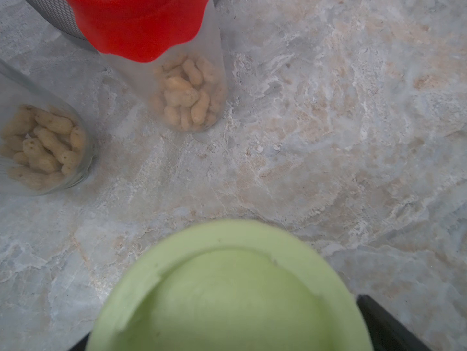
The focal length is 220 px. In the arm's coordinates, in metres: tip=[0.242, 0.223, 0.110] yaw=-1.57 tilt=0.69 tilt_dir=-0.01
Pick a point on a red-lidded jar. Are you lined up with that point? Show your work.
Red-lidded jar: pixel (147, 17)
Going straight down, the gripper lands at: (253, 271)
Offset right in the picture ~ -0.049 m
Offset up in the picture ~ 0.117 m
Picture right, in the arm's axes = (cos(yaw), sin(yaw)) = (cos(-1.57), sin(-1.57)) = (0.001, -1.000)
Picture up, in the arm's axes = (-sin(yaw), cos(yaw)) = (1.000, 0.001)
Move = offset right * picture right + offset up * picture up = -0.049 * (0.001, -1.000) + 0.117 * (1.000, 0.001) = (0.117, 0.049) m
Goal = tip + move = (0.242, 0.223) + (0.117, 0.049) = (0.359, 0.272) m
Distance to move = sqrt(0.117**2 + 0.049**2) = 0.127 m
Lined up (within 0.02 m)? 0.127 >= 0.02, so no
